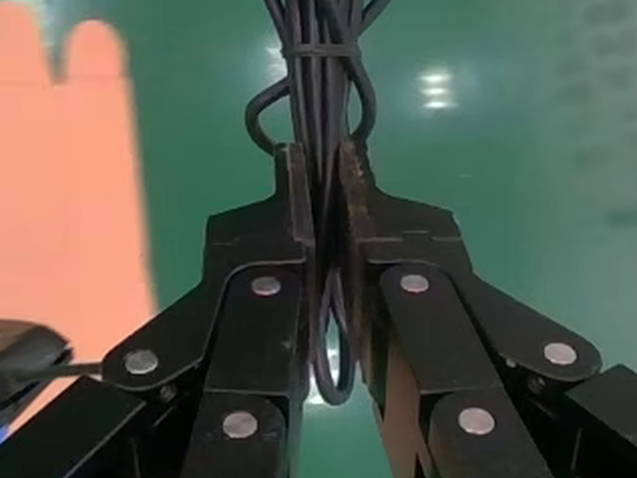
Prompt: Tell me how far into the scene the spot at (23, 61) sits, measured from the camera.
Response: 50.8 cm or so.

Prompt: How far does the spot at (103, 272) lie from the point of view of this shot?
Response: Somewhere near 53.2 cm.

Prompt: Give me the depth of the spot at (163, 141).
Response: 64.8 cm or so.

Prompt: Depth estimate for the spot at (43, 93), please.
Response: It's 51.5 cm away.

Prompt: does the camera sit more than 200 cm from the spot at (211, 153)
Answer yes or no.
Response: No

